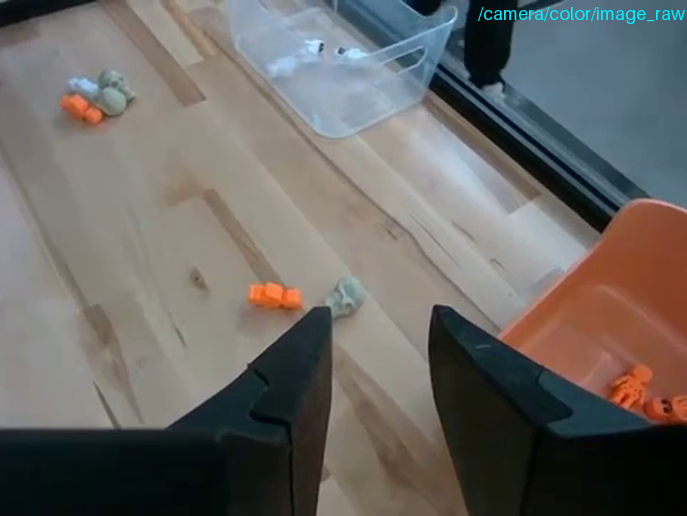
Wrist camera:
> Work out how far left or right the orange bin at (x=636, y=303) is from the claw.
right by 191 millimeters
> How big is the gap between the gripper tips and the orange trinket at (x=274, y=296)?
approx. 202 millimeters
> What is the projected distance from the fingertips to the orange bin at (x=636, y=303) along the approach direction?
approx. 195 millimeters
